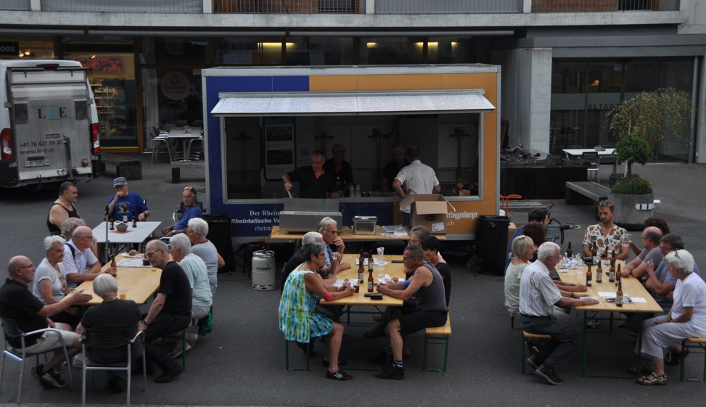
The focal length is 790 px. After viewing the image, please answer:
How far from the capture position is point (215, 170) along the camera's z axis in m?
11.8

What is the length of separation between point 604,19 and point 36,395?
19.2 metres

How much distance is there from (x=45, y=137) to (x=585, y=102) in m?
14.7

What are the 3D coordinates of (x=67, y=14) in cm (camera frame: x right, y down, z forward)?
(-779, -518, 2151)

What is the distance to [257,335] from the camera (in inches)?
354

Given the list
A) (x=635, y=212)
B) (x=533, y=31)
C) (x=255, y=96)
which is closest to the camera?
(x=255, y=96)

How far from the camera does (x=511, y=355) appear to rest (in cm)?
837

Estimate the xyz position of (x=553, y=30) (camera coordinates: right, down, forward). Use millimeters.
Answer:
(5744, -4974, 22518)

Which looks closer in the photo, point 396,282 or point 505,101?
point 396,282

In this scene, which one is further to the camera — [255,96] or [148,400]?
[255,96]

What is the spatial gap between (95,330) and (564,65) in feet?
60.1

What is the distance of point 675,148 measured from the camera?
22.9 m

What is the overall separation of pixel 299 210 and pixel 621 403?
5.63 metres

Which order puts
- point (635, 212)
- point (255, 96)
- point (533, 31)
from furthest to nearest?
point (533, 31) → point (635, 212) → point (255, 96)

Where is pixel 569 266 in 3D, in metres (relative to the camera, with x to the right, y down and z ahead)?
(2.51, 0.73, 9.10)

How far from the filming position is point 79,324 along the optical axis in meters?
7.60

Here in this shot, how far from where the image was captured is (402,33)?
22.4 meters

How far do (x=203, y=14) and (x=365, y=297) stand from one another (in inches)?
629

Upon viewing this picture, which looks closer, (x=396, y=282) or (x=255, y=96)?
(x=396, y=282)

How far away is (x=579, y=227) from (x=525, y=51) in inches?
364

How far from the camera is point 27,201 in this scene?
17170mm

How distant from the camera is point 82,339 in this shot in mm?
6964

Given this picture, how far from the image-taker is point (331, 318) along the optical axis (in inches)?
314
